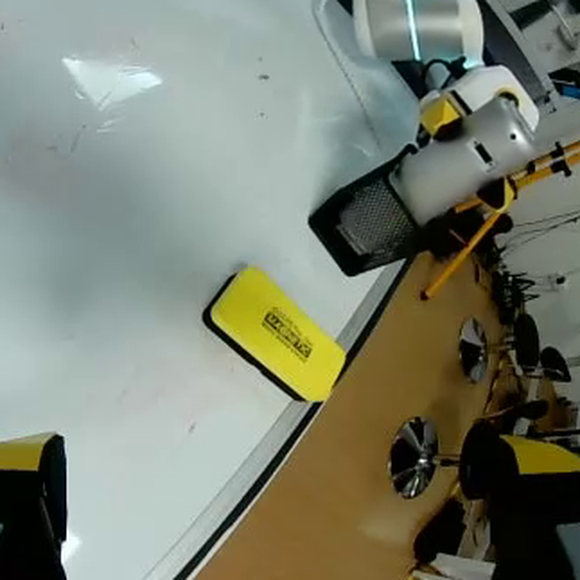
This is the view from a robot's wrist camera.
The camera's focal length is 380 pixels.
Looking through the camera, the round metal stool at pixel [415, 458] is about 145.5 centimetres away.
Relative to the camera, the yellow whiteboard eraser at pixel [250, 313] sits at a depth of 25.9 centimetres.
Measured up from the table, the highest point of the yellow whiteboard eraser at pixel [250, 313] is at 2.6 centimetres.
